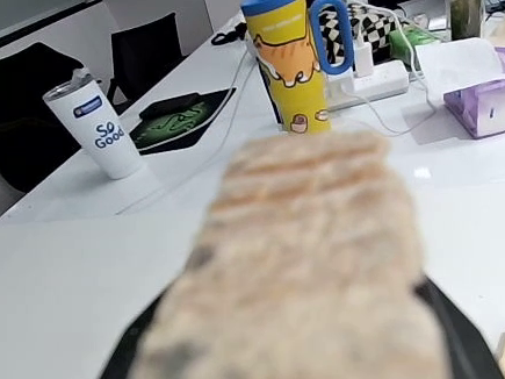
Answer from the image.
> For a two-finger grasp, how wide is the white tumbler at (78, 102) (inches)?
3.0 inches.
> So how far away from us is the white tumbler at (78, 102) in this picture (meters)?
0.575 meters.
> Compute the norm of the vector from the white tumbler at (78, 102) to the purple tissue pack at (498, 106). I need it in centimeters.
61.5 centimeters.
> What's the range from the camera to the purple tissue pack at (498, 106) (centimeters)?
42.0 centimeters.
